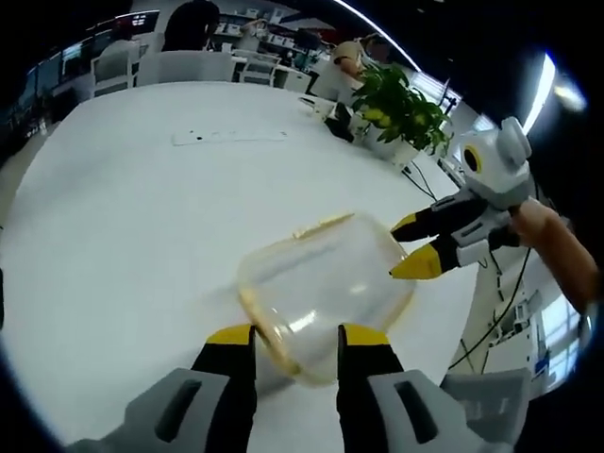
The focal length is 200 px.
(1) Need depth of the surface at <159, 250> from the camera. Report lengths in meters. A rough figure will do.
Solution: The photo places the surface at <159, 250> at a depth of 0.17 m.
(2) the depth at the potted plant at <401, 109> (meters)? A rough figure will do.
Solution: In this image, the depth of the potted plant at <401, 109> is roughly 0.47 m.
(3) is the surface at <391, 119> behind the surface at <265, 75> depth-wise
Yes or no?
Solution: No.
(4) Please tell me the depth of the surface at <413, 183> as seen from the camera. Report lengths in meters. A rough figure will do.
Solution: The camera is separated from the surface at <413, 183> by 0.63 m.
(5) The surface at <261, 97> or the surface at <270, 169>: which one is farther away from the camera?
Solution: Of the surface at <261, 97> and the surface at <270, 169>, the more distant from the viewpoint is the surface at <261, 97>.
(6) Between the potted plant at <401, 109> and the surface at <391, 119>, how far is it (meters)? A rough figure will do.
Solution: The actual distance between the surface at <391, 119> and the potted plant at <401, 109> is close to 0.06 m.
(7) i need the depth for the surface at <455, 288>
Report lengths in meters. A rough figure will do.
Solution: The surface at <455, 288> lies at roughly 0.34 m from the camera.
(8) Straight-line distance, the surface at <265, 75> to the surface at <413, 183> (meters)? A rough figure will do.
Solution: The surface at <265, 75> and the surface at <413, 183> are 2.91 m apart.
